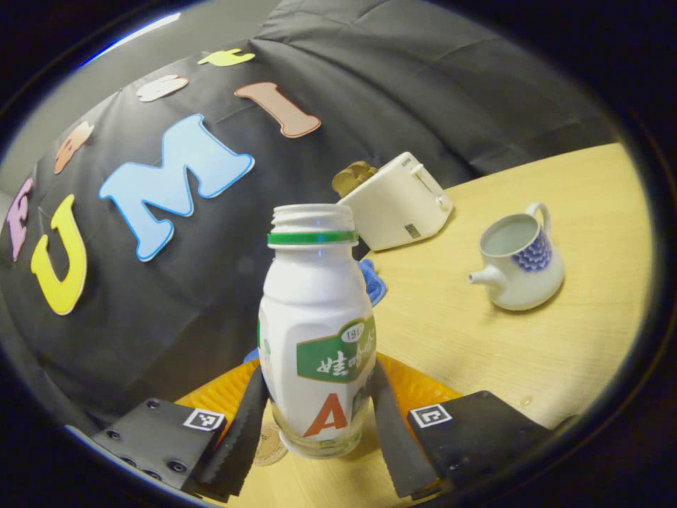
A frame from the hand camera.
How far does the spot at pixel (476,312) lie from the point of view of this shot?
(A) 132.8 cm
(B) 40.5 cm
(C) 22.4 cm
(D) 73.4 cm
C
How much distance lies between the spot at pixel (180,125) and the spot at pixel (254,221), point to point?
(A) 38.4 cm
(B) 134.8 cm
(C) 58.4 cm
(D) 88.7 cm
A
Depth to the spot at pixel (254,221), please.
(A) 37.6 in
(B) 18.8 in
B
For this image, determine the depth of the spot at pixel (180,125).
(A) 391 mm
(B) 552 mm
A
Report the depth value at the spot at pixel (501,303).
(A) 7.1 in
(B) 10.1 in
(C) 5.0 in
A
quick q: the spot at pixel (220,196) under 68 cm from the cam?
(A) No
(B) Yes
B
